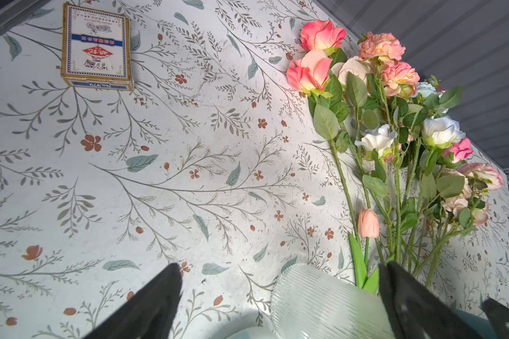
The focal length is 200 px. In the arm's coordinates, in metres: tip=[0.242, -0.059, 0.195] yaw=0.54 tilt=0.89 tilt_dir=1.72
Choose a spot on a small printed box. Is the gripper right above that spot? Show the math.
Small printed box: pixel (96, 31)
Going straight down, the gripper lands at: (214, 249)
Offset right in the image ≈ -0.160 m
Offset up in the image ≈ 0.225 m
Image right, in the arm's axes = (cos(yaw), sin(yaw)) = (cos(0.54), sin(0.54)) = (0.858, 0.514)
Image up, in the arm's axes = (-sin(yaw), cos(yaw)) = (-0.514, 0.858)
Move = offset right × image right + offset up × image up = -0.160 × (0.858, 0.514) + 0.225 × (-0.514, 0.858) = (-0.253, 0.111) m
Target = tip + move = (0.242, -0.059) + (-0.253, 0.111) = (-0.011, 0.052) m
Distance to move = √((-0.253)² + 0.111²) = 0.276 m
Lined up (within 0.02 m)? 0.276 ≥ 0.02, so no
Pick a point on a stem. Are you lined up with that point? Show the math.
Stem: pixel (333, 144)
Going straight down, the gripper lands at: (214, 249)
Offset right in the image ≈ 0.182 m
Offset up in the image ≈ 0.153 m
Image right, in the arm's axes = (cos(yaw), sin(yaw)) = (cos(0.54), sin(0.54)) = (0.858, 0.514)
Image up, in the arm's axes = (-sin(yaw), cos(yaw)) = (-0.514, 0.858)
Move = offset right × image right + offset up × image up = 0.182 × (0.858, 0.514) + 0.153 × (-0.514, 0.858) = (0.078, 0.225) m
Target = tip + move = (0.242, -0.059) + (0.078, 0.225) = (0.320, 0.166) m
Distance to move = √(0.078² + 0.225²) = 0.238 m
Lined up (within 0.02 m)? 0.238 ≥ 0.02, so no
